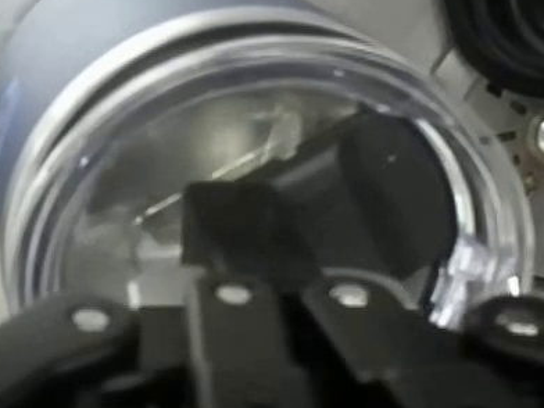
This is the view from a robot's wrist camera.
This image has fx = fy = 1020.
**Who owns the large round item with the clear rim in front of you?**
I can't tell who owns it from a photo.

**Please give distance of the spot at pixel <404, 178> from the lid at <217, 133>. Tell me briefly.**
Estimated: 3.3 cm.

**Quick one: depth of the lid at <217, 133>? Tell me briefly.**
I'd say 18.5 cm.

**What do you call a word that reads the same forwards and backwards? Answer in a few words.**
A palindrome

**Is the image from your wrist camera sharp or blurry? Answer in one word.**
Blurry

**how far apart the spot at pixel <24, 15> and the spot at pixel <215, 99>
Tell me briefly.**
My estimate is 11.0 cm.

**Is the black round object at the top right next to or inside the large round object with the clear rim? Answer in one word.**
Next

